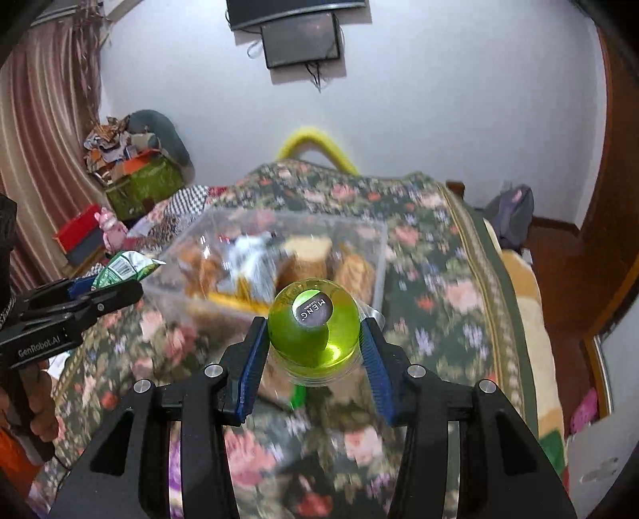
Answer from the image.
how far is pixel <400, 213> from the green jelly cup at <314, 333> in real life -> 429 millimetres
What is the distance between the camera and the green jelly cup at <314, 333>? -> 101 millimetres
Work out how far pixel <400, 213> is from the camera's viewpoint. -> 469 millimetres
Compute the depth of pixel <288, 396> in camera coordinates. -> 174 millimetres
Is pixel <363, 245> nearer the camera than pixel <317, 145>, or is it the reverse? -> pixel <363, 245>
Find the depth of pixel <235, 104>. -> 1207 millimetres
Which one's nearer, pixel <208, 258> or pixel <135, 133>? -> pixel <208, 258>
